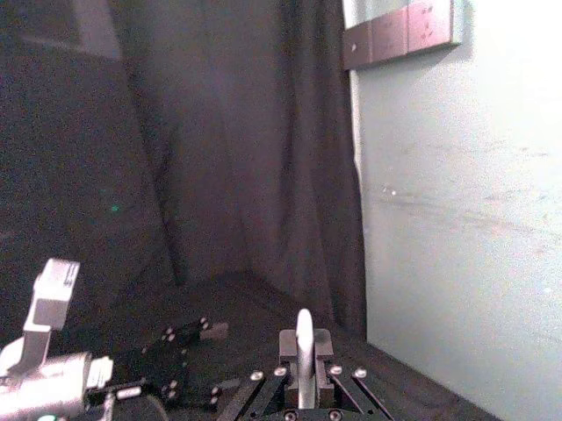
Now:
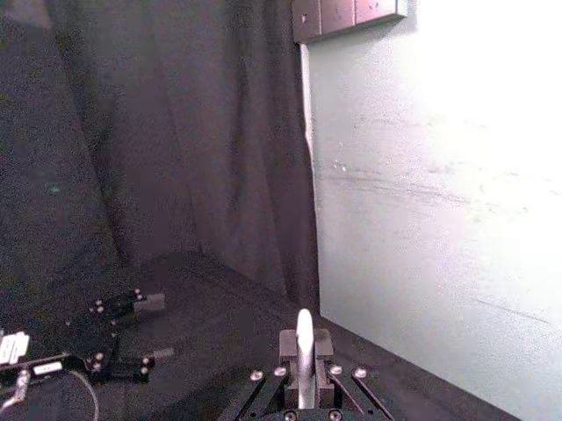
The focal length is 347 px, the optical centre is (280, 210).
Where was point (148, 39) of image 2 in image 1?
[207, 72]
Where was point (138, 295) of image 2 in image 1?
[204, 324]
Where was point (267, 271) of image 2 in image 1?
[314, 292]
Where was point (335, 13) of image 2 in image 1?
[387, 42]
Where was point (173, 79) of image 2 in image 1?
[228, 109]
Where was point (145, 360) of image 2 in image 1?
[214, 390]
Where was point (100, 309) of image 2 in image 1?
[171, 337]
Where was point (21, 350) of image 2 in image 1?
[107, 375]
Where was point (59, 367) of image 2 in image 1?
[138, 392]
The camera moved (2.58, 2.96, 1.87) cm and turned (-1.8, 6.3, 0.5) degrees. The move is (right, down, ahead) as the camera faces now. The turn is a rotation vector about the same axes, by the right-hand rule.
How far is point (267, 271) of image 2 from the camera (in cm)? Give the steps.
In image 1: (314, 292)
Lens distortion: small
Corrected for the turn = (314, 292) rotated by (1.8, -6.3, -0.5) degrees = (276, 280)
Parallax in x = 276 − 267 = 9 px, too small to triangulate
Depth by eye ≈ 96.1 cm
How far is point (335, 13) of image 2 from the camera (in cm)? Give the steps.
In image 1: (387, 42)
Lens distortion: small
Corrected for the turn = (387, 42) rotated by (1.8, -6.3, -0.5) degrees = (346, 32)
Parallax in y = 32 − 13 = 19 px
Pixels from centre = 32 − 210 = -178 px
Depth = (focal length × move down − pixels from centre × move ahead) ÷ parallax = (347 × 2.96 − (-178) × 1.87) ÷ 19 = (1027.12 − (-332.86)) ÷ 19 = 1359.98 ÷ 19 = 71.6 cm
